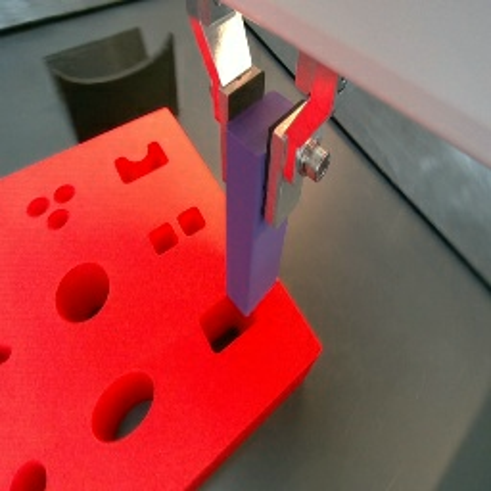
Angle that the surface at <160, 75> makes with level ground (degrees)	88
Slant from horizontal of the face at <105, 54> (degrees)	46
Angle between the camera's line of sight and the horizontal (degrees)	54
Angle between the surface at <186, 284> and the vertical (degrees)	89
